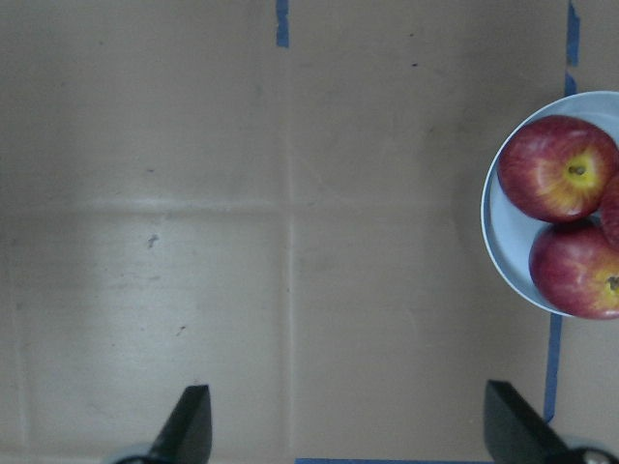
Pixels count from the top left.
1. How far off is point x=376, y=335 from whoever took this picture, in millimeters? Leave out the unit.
398
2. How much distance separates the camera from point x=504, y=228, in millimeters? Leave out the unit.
371
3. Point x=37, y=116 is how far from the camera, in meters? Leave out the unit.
0.381
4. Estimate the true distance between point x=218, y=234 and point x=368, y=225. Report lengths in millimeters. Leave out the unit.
131
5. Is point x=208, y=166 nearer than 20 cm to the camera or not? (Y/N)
N.
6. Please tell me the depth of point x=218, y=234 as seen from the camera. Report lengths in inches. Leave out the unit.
15.4
